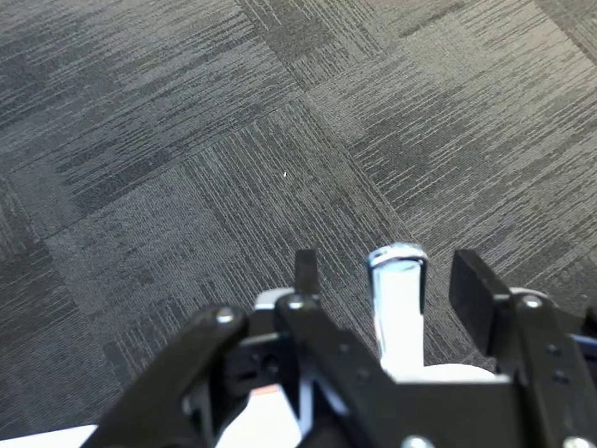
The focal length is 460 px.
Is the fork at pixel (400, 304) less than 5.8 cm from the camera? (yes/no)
No
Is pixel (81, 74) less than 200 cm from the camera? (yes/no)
Yes
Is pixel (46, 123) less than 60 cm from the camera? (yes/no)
No
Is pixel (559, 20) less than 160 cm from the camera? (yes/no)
Yes
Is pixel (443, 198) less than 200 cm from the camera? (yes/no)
Yes
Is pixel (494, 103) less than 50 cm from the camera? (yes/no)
No
